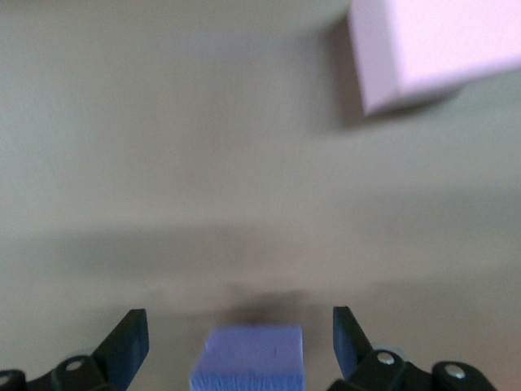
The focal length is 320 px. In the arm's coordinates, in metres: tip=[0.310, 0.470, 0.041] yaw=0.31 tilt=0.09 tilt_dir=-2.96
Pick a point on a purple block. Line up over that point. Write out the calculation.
Purple block: at (248, 358)
Going straight down, the gripper lands at: (251, 280)
Offset right in the image ≈ 0.004 m
Offset up in the image ≈ -0.024 m
Image right, in the arm's axes = (cos(yaw), sin(yaw)) = (cos(0.31), sin(0.31)) = (0.952, 0.305)
Image up, in the arm's axes = (-sin(yaw), cos(yaw)) = (-0.305, 0.952)
Move = offset right × image right + offset up × image up = 0.004 × (0.952, 0.305) + (-0.024) × (-0.305, 0.952) = (0.011, -0.022) m
Target = tip + move = (0.310, 0.470) + (0.011, -0.022) = (0.321, 0.448) m
Length of the move = √(0.011² + (-0.022)²) = 0.025 m
Already lined up (within 0.02 m)? 0.025 ≥ 0.02, so no
